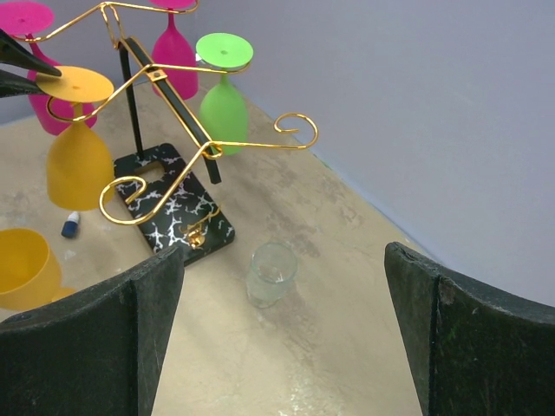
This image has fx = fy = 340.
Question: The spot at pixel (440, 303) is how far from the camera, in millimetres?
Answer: It's about 96mm away.

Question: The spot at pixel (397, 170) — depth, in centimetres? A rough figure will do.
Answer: That's 68cm.

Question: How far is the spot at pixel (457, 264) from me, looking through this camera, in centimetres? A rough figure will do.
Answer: It's 69cm away.

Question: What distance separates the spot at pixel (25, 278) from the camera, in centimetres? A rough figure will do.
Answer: Close to 44cm.

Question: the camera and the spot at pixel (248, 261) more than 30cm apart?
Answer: Yes.

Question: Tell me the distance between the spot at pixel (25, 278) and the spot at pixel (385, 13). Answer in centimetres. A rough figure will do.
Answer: Roughly 66cm.

